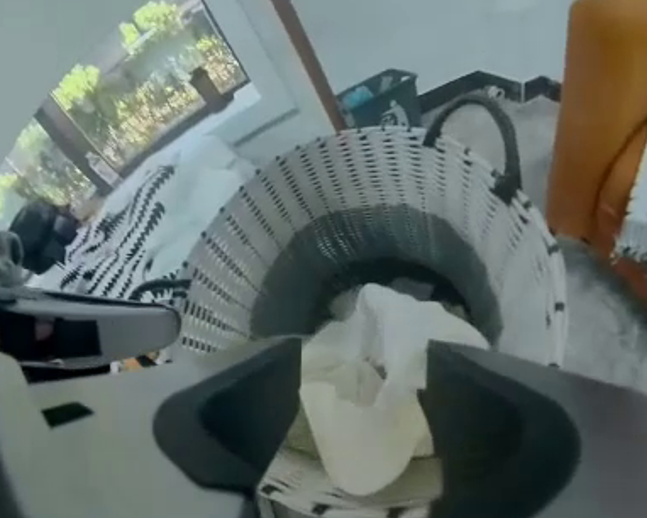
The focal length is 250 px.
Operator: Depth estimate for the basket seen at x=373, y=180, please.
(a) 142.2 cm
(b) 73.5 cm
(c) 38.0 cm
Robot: c
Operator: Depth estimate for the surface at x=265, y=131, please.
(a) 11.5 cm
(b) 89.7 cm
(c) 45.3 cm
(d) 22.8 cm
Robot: b
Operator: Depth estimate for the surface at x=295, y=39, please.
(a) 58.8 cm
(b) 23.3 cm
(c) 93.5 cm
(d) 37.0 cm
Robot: d
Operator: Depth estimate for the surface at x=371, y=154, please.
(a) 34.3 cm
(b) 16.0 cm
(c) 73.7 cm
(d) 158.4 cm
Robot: a
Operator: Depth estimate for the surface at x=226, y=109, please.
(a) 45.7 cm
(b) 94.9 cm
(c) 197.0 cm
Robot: b
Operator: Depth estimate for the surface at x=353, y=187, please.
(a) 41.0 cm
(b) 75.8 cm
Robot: a
